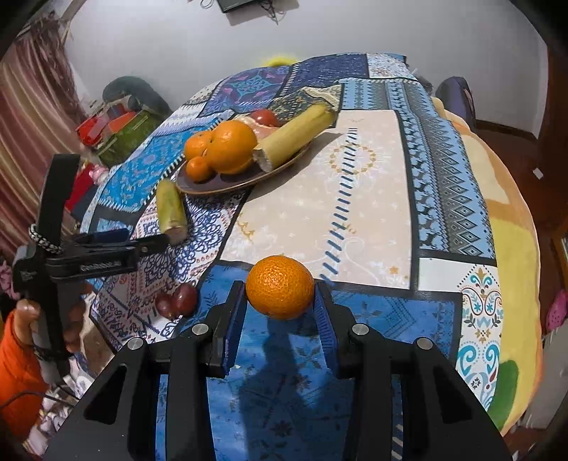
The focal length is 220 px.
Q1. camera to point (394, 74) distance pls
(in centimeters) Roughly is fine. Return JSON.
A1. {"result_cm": 32}

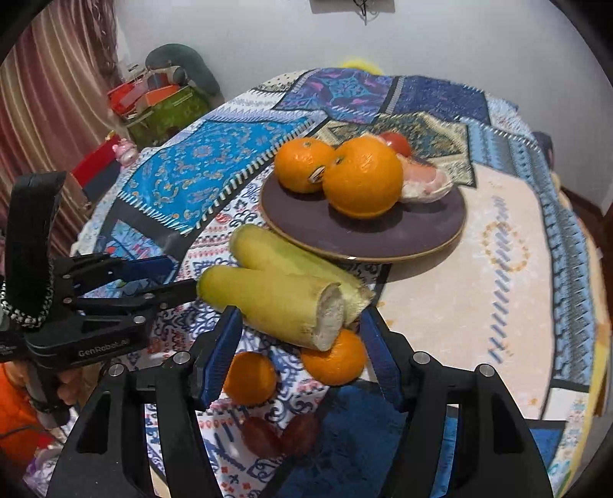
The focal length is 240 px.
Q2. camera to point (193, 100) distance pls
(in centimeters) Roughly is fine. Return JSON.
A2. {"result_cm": 119}

